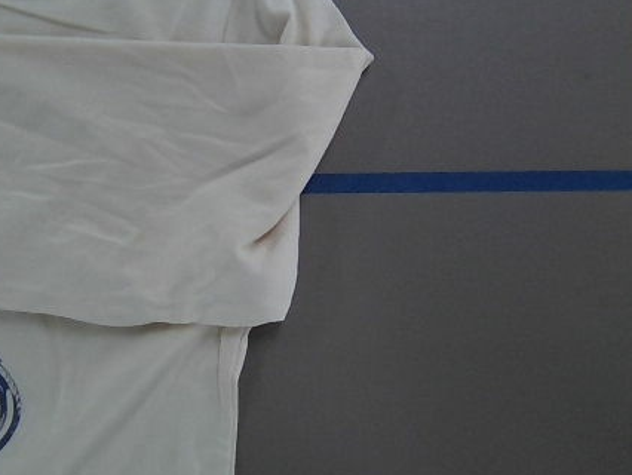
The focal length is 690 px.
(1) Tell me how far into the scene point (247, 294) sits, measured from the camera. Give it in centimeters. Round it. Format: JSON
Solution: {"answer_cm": 31}
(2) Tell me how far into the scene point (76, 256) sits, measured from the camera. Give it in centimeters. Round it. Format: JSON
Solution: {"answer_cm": 32}
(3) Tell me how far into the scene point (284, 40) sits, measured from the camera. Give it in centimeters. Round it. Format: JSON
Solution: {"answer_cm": 33}
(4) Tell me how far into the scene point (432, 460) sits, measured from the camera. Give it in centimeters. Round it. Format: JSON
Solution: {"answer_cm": 34}
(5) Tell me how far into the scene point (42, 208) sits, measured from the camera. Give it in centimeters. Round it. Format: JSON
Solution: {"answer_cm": 32}
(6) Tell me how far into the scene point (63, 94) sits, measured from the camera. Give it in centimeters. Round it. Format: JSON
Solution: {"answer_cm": 33}
